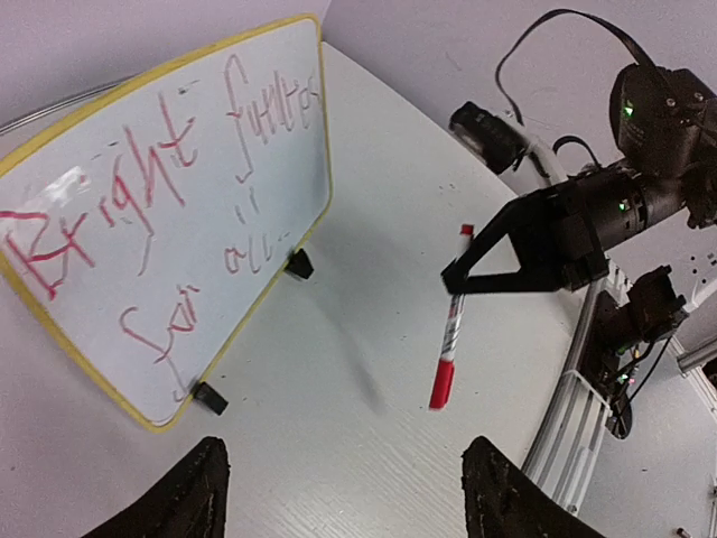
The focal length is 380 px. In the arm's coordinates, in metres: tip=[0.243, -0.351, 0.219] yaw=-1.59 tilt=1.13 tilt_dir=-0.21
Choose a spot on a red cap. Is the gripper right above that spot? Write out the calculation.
Red cap: at (444, 376)
Where the gripper would land: (247, 486)
Error right in the image ≈ 0.122 m
Error up in the image ≈ 0.078 m
Image right, in the arm's axes = (cos(yaw), sin(yaw)) = (cos(-1.59), sin(-1.59)) = (-0.019, -1.000)
Image up, in the arm's axes = (-sin(yaw), cos(yaw)) = (1.000, -0.019)
Move = error right × image right + error up × image up = 0.122 × (-0.019, -1.000) + 0.078 × (1.000, -0.019) = (0.076, -0.123) m
Target = tip + move = (0.243, -0.351) + (0.076, -0.123) = (0.319, -0.474) m
Length of the move = √(0.076² + (-0.123)²) = 0.145 m
Lined up (within 0.02 m)? 0.145 ≥ 0.02, so no
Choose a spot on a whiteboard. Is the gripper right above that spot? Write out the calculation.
Whiteboard: at (158, 207)
Where the gripper would land: (247, 486)
Error right in the image ≈ -0.086 m
Error up in the image ≈ 0.120 m
Image right, in the arm's axes = (cos(yaw), sin(yaw)) = (cos(-1.59), sin(-1.59)) = (-0.019, -1.000)
Image up, in the arm's axes = (-sin(yaw), cos(yaw)) = (1.000, -0.019)
Move = error right × image right + error up × image up = -0.086 × (-0.019, -1.000) + 0.120 × (1.000, -0.019) = (0.122, 0.084) m
Target = tip + move = (0.243, -0.351) + (0.122, 0.084) = (0.365, -0.267) m
Length of the move = √(0.122² + 0.084²) = 0.148 m
Lined up (within 0.02 m)? 0.148 ≥ 0.02, so no
